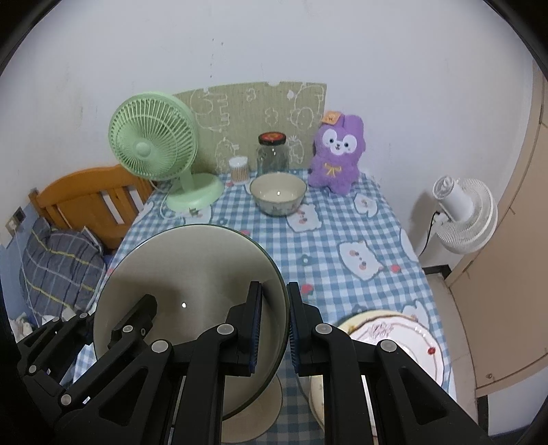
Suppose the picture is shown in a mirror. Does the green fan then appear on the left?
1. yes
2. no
2
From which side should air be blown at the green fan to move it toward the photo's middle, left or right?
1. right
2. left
2
